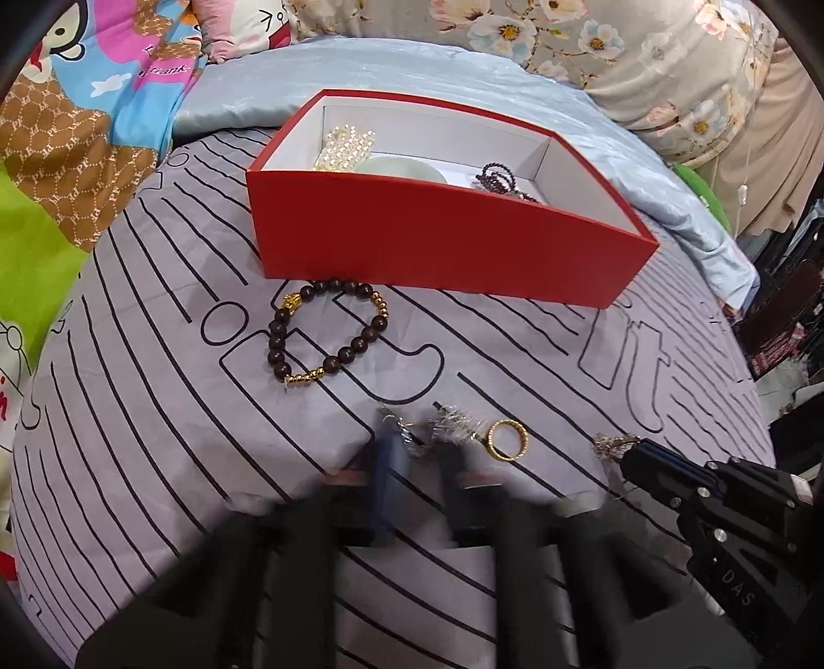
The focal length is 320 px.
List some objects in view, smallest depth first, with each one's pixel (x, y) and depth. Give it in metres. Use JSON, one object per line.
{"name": "silver jewelry", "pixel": [416, 450], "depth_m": 0.125}
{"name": "red box", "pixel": [584, 246], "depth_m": 0.149}
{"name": "dark beaded bracelet", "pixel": [497, 178], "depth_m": 0.249}

